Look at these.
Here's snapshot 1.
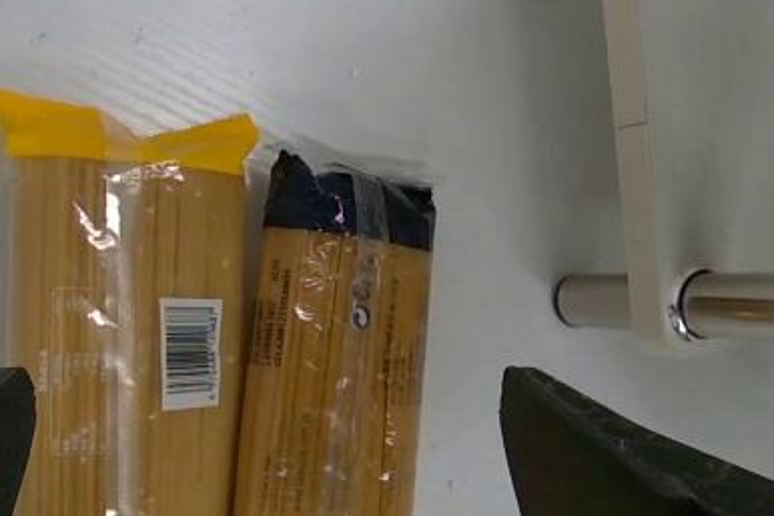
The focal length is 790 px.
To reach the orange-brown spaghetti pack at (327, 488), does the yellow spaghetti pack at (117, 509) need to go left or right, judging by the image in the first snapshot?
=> Right.
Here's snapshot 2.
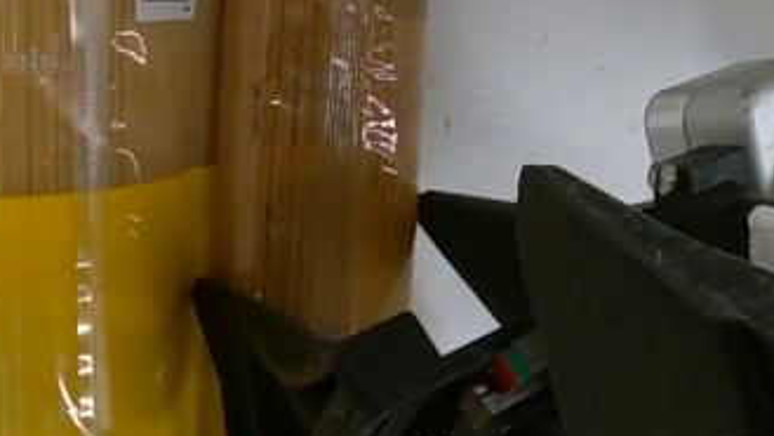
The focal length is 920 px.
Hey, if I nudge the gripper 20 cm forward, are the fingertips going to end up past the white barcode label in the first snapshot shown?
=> Yes.
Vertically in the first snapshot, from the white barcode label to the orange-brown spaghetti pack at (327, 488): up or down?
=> Down.
